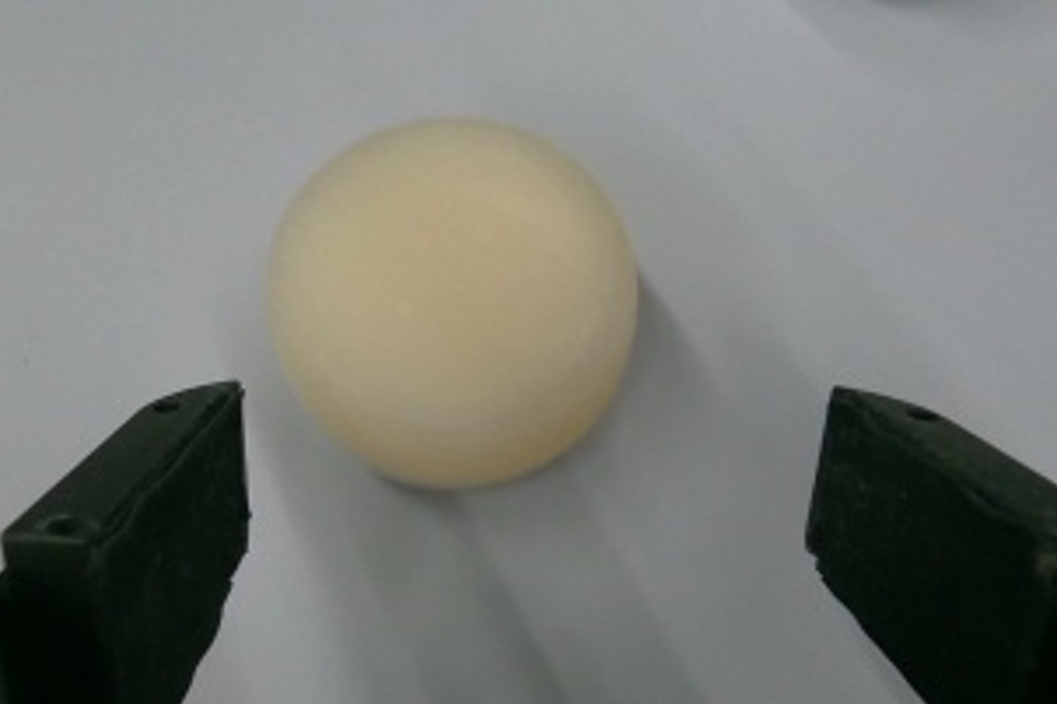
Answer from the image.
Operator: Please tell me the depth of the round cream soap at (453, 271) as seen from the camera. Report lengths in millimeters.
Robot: It's roughly 123 mm from the lens.
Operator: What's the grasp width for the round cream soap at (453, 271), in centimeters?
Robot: 6.1 cm wide.
